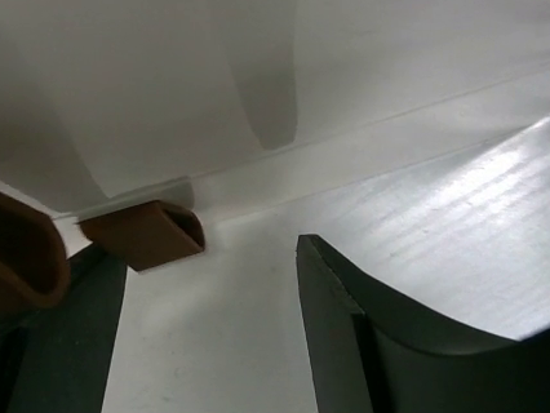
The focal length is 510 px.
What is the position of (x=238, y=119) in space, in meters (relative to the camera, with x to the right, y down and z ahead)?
(-0.007, -0.017, 0.099)

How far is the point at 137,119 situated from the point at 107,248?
0.163ft

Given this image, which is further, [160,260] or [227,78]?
[160,260]

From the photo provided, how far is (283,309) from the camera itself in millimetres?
165

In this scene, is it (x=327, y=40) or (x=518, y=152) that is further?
(x=518, y=152)

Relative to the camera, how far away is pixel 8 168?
0.278 feet

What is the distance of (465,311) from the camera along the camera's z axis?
159mm

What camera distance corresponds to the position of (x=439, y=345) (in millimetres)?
72

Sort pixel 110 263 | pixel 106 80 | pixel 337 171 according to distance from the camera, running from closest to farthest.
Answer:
1. pixel 106 80
2. pixel 110 263
3. pixel 337 171

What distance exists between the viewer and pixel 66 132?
8.3 cm

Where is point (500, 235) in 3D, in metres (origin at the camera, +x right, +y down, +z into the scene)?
(0.068, 0.009, 0.160)

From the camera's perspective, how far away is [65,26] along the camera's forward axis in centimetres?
6.1

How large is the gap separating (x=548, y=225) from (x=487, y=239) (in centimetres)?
1.8

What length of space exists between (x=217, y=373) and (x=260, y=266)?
38 mm

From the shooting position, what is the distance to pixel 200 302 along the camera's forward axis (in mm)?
168

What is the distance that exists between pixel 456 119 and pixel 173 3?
96 mm

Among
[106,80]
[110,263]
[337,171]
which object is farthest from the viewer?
[337,171]

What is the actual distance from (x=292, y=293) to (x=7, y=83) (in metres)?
0.116

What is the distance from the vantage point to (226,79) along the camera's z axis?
84 mm

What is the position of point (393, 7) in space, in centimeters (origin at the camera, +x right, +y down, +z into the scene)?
(1.8, -3.1, 7.9)

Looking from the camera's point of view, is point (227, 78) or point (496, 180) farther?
point (496, 180)

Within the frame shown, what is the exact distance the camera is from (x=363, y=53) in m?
0.090

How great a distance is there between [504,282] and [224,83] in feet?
0.378
